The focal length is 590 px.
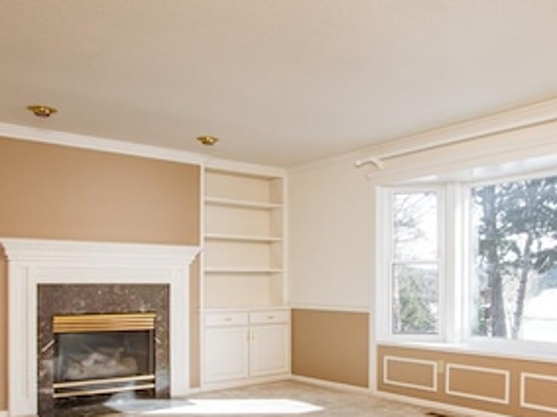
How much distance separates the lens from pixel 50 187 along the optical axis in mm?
5481

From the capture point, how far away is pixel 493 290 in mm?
5165

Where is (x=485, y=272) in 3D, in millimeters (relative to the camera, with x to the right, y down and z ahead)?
(1942, 602, 5271)

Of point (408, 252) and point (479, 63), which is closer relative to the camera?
point (479, 63)

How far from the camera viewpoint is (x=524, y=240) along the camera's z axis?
4949 millimetres

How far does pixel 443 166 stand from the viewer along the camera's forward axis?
16.6 ft

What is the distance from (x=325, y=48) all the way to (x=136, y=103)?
1.74 meters

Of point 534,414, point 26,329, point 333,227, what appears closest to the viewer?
point 534,414

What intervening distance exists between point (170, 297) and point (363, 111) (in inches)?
108

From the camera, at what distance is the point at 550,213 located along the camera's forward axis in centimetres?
475

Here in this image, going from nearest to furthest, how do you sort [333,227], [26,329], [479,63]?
[479,63]
[26,329]
[333,227]

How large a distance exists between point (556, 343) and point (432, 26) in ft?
9.79

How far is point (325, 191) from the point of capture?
20.9 ft

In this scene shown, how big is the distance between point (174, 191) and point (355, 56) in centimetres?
312

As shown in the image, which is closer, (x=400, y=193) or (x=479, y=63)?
(x=479, y=63)

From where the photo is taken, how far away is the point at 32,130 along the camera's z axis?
5388 millimetres

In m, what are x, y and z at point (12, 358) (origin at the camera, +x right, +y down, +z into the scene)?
(-2.21, 1.29, 5.11)

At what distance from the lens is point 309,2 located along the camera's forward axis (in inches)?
112

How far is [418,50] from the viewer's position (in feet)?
11.0

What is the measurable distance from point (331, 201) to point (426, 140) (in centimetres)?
140

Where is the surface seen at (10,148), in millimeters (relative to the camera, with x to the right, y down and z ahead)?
(-2238, -481, 5330)

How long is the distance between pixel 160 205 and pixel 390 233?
2.32 m

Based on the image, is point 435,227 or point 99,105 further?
point 435,227
